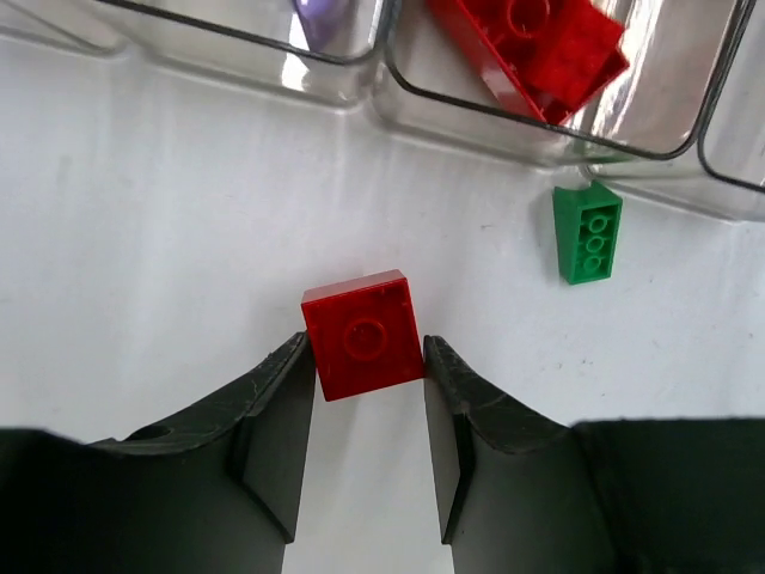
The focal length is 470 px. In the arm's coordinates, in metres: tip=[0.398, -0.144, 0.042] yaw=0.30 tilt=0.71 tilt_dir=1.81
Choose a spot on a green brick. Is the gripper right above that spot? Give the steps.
Green brick: pixel (588, 233)
Going straight down, the gripper lands at: (367, 344)
Gap right in the picture ≈ 0.079 m
Gap up in the picture ≈ 0.033 m
Picture right, in the arm's axes = (cos(yaw), sin(yaw)) = (cos(0.30), sin(0.30)) = (0.955, 0.296)
Picture up, in the arm's axes = (-sin(yaw), cos(yaw)) = (-0.296, 0.955)
Move = gap right × picture right + gap up × picture up = 0.079 × (0.955, 0.296) + 0.033 × (-0.296, 0.955) = (0.066, 0.055) m
New position = tip + move = (0.398, -0.144) + (0.066, 0.055) = (0.464, -0.089) m
Length of the move = √(0.066² + 0.055²) = 0.086 m
Lined up (within 0.02 m)? 0.086 ≥ 0.02, so no
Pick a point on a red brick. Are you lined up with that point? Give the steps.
Red brick: pixel (362, 333)
Going straight down, the gripper lands at: (367, 344)
Gap right in the picture ≈ -0.001 m
Gap up in the picture ≈ 0.007 m
Picture right, in the arm's axes = (cos(yaw), sin(yaw)) = (cos(0.30), sin(0.30)) = (0.955, 0.296)
Picture up, in the arm's axes = (-sin(yaw), cos(yaw)) = (-0.296, 0.955)
Move = gap right × picture right + gap up × picture up = -0.001 × (0.955, 0.296) + 0.007 × (-0.296, 0.955) = (-0.003, 0.006) m
New position = tip + move = (0.398, -0.144) + (-0.003, 0.006) = (0.395, -0.138) m
Length of the move = √((-0.003)² + 0.006²) = 0.007 m
Lined up (within 0.02 m)? 0.007 < 0.02, so yes
